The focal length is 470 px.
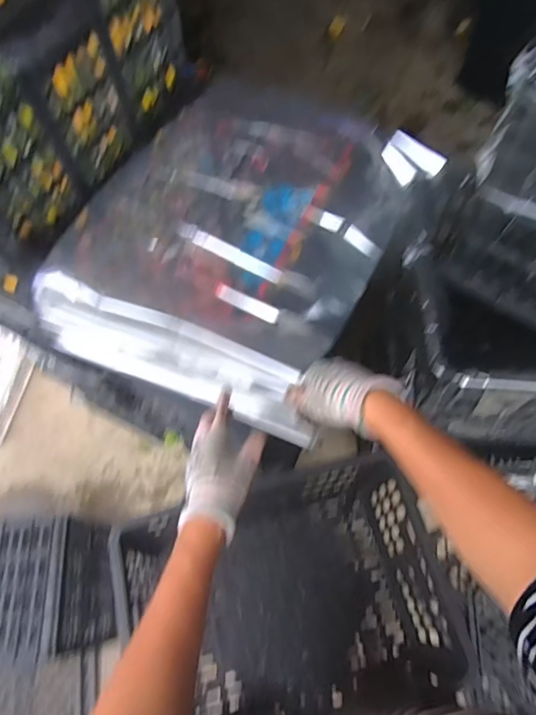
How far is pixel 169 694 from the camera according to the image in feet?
1.139

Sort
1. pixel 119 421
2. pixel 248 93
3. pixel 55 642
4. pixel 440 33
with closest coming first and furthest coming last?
pixel 248 93 → pixel 55 642 → pixel 119 421 → pixel 440 33

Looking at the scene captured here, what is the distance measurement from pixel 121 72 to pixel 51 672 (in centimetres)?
137.3

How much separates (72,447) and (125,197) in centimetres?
98.3

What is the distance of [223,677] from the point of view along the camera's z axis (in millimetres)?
864

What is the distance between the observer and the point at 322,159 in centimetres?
74.4

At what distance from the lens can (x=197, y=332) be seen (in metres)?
0.573

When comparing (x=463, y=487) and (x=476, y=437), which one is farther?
(x=476, y=437)

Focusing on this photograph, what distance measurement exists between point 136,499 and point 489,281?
1.156 metres

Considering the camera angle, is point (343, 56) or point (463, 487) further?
point (343, 56)

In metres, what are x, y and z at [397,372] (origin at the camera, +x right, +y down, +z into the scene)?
(0.208, 0.024, 0.749)

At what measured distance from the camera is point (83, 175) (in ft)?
2.372

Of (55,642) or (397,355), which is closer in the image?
(397,355)

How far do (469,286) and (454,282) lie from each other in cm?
2.1

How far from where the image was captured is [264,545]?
97.0cm

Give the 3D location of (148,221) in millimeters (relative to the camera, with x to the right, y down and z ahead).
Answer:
(-182, -208, 715)

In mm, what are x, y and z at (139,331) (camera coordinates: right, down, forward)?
(-172, -34, 624)

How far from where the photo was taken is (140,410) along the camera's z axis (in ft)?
3.960

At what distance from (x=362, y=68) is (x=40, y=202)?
6.768ft

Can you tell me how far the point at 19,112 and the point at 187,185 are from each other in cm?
24.5

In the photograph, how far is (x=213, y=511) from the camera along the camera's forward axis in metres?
0.441

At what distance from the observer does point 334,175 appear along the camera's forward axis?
2.427 ft

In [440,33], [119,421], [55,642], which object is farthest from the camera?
[440,33]
